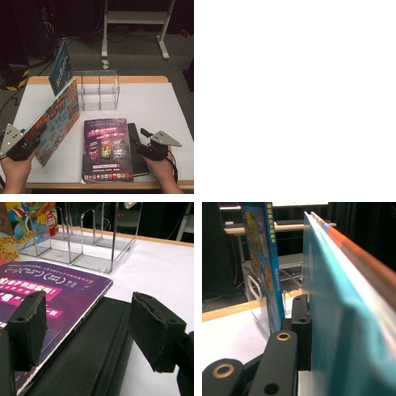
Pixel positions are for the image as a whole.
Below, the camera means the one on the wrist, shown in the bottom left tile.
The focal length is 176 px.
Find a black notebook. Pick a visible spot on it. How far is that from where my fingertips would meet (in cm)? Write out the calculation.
Where the fingertips would meet: pixel (87, 309), depth ~ 11.2 cm
Black notebook: pixel (93, 351), depth ~ 14.1 cm
Forward = object depth - fingertip depth = 14.1 - 11.2 = 2.9 cm
Right of the fingertips ~ 0.7 cm
Down from the fingertips ~ 3.5 cm
Total distance = sqrt(forward**2 + right**2 + down**2) = sqrt(2.9**2 + 0.7**2 + 3.5**2) = 4.6 cm
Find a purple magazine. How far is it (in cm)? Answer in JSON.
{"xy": [3, 302], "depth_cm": 18.1}
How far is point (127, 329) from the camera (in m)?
0.16
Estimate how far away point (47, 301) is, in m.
0.18
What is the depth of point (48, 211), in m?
0.41
